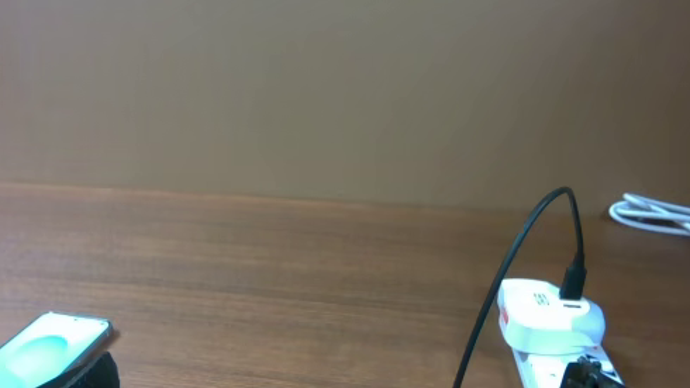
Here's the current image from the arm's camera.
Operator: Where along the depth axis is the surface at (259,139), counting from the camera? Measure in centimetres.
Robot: It's 61.6 cm away.
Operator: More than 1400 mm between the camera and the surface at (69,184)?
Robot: No
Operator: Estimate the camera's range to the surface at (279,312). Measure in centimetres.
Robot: 40.9 cm or so.
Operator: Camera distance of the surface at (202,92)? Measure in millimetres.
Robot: Approximately 597 mm.
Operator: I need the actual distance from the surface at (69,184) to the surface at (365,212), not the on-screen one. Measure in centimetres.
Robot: Straight line: 44.0 cm.
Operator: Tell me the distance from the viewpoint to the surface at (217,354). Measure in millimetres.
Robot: That's 356 mm.
